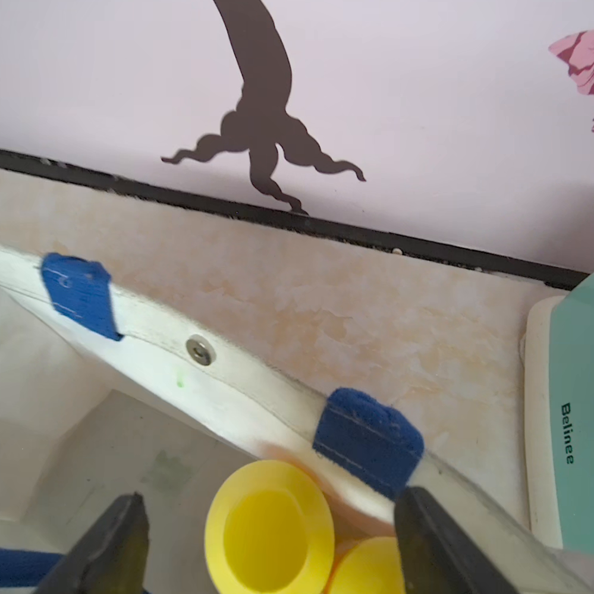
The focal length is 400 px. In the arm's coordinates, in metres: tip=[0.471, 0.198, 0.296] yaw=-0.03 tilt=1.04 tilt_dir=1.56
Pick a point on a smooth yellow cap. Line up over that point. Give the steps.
Smooth yellow cap: at (260, 562)
Going straight down, the gripper lands at: (278, 537)
Gap right in the image ≈ -0.008 m
Gap up in the image ≈ -0.007 m
Image right, in the arm's axes = (cos(yaw), sin(yaw)) = (cos(-0.03), sin(-0.03)) = (1.000, -0.030)
Image up, in the arm's axes = (-sin(yaw), cos(yaw)) = (0.030, 1.000)
Move = gap right * image right + gap up * image up = -0.008 * (1.000, -0.030) + (-0.007) * (0.030, 1.000) = (-0.008, -0.007) m
Target = tip + move = (0.471, 0.198) + (-0.008, -0.007) = (0.463, 0.191) m
Distance to move = sqrt((-0.008)^2 + (-0.007)^2) = 0.011 m
Already lined up (within 0.02 m)? 0.011 < 0.02, so yes
